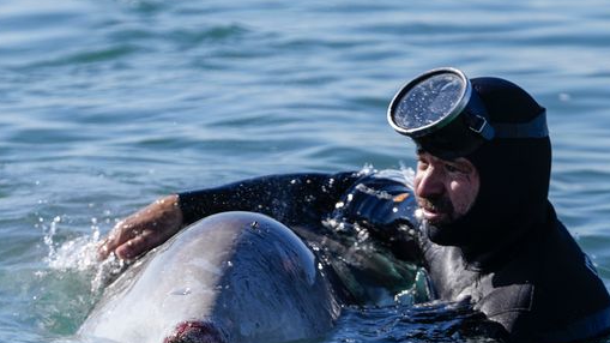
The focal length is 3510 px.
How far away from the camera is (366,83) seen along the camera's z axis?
82.6ft

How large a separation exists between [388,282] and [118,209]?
11.8 feet

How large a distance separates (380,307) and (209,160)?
273 inches

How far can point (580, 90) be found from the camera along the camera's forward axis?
81.7ft

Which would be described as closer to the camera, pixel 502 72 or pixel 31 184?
pixel 31 184

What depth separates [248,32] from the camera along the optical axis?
28220mm

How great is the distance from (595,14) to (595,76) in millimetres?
3844

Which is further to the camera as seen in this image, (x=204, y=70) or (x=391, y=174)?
(x=204, y=70)

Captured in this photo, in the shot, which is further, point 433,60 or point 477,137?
point 433,60

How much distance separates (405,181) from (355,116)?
293 inches

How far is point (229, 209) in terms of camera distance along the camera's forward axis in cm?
1510

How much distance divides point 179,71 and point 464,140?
1279 centimetres

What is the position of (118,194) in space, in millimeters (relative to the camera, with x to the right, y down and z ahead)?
(-1024, 128, 19220)

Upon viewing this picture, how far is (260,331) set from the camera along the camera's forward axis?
12.3 meters

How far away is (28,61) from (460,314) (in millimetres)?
12835

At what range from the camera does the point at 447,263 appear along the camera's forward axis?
1458 cm

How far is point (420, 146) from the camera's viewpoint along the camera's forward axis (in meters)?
13.5

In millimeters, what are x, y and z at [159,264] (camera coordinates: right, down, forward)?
(-544, 348, 13164)

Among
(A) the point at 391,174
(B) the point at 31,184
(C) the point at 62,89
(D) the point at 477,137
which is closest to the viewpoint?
(D) the point at 477,137

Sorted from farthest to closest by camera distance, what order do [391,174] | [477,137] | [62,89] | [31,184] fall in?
[62,89]
[31,184]
[391,174]
[477,137]

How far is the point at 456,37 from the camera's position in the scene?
91.5 feet

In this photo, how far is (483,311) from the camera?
45.0ft

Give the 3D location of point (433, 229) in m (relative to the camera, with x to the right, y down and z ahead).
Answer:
(0.50, 0.23, 13.68)
